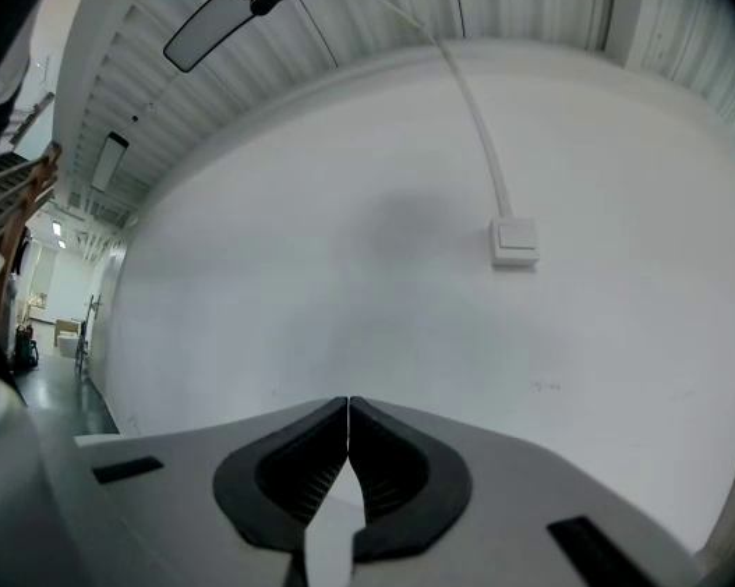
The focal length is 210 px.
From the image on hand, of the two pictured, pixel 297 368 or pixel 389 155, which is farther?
pixel 389 155

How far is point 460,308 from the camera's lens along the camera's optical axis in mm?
386

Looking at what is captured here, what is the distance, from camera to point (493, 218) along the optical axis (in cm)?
40.3

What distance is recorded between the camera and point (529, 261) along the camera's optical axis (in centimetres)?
34.2

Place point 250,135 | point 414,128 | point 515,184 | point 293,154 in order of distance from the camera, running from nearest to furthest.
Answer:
1. point 515,184
2. point 414,128
3. point 293,154
4. point 250,135

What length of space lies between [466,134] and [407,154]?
17.2 centimetres

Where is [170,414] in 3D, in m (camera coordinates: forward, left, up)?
(0.622, 0.860, -0.533)

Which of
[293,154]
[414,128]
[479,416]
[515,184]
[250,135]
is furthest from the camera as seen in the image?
[250,135]

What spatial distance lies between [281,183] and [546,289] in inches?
31.65

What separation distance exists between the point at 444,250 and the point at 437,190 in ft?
0.515

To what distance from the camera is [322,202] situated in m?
0.562

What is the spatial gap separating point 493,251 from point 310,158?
634mm

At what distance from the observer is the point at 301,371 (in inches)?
18.21

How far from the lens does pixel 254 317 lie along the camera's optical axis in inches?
21.66

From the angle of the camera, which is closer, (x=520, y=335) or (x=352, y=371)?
(x=520, y=335)

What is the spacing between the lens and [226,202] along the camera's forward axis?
764 millimetres

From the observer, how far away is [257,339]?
1.734ft

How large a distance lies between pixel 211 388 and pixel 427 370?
0.680 metres

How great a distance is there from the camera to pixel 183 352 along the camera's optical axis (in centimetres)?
65.3

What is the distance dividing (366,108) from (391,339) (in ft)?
2.592

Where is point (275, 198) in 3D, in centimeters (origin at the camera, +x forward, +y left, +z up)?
(64.4, 30.7, 32.5)

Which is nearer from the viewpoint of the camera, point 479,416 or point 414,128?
point 479,416

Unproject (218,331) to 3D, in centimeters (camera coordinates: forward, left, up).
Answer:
(59.6, 49.3, -12.2)
